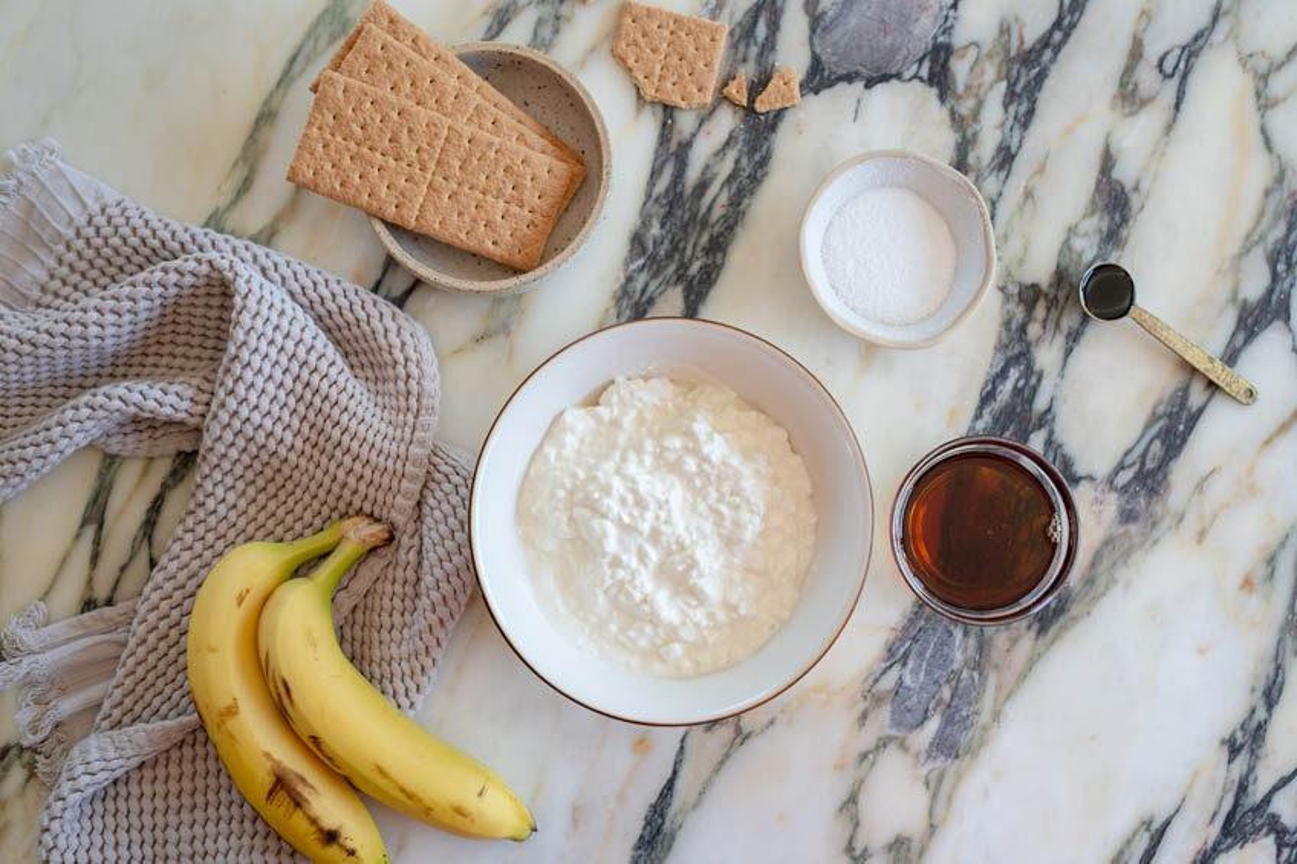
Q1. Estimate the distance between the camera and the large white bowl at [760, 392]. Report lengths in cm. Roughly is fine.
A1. The large white bowl at [760, 392] is at a depth of 54 cm.

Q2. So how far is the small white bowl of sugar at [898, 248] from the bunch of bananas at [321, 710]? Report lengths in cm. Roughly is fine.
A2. In the real scene, the small white bowl of sugar at [898, 248] and the bunch of bananas at [321, 710] are separated by 34 cm, point to point.

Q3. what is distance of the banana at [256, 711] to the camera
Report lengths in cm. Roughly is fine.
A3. The banana at [256, 711] has a depth from the camera of 51 cm.

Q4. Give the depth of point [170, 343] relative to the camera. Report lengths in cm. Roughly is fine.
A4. In this image, the depth of point [170, 343] is roughly 57 cm.

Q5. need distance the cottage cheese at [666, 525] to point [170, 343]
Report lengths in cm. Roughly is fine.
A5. distance from the cottage cheese at [666, 525] to point [170, 343] is roughly 26 cm

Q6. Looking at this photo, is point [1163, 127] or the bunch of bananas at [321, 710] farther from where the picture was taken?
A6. Out of point [1163, 127] and the bunch of bananas at [321, 710], the one further from the camera is point [1163, 127].

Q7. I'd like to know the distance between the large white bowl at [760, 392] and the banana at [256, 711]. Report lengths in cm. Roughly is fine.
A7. Straight-line distance, the large white bowl at [760, 392] to the banana at [256, 711]: 27 cm.

